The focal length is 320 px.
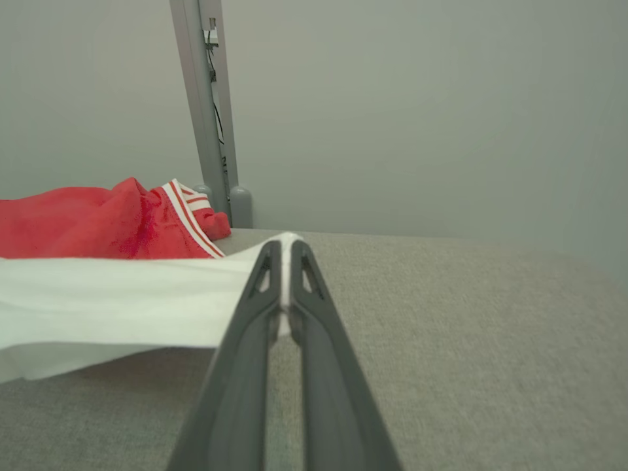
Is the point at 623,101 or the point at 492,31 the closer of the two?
the point at 492,31

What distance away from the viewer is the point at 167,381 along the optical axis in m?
0.179

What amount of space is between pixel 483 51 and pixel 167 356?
496 millimetres

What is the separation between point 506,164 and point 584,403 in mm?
417

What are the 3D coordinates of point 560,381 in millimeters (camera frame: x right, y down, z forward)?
(152, 90, 203)

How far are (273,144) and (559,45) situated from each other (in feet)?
1.323

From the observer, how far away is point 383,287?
25.3 centimetres

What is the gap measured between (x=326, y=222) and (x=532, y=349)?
1.403 ft

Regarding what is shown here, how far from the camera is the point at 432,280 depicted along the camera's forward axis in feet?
0.865

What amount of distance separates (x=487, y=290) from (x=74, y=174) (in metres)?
0.667

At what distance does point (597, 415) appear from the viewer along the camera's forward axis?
0.188 metres

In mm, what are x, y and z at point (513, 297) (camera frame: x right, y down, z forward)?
(153, 48, 256)

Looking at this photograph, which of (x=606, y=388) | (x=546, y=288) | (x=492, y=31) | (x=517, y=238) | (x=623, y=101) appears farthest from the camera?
(x=517, y=238)

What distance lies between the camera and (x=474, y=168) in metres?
0.530

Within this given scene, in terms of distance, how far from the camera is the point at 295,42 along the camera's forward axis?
0.417 metres

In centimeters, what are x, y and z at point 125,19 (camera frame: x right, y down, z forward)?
(-25.1, -29.0, 39.8)

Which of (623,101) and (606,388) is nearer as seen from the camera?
(606,388)

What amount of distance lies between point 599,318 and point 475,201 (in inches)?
13.81

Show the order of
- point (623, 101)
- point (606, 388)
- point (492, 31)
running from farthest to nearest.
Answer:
point (623, 101) > point (492, 31) > point (606, 388)

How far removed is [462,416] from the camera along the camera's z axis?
7.14 inches

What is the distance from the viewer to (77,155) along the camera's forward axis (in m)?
0.529

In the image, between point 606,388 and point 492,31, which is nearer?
point 606,388

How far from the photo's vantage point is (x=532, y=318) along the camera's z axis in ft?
0.788
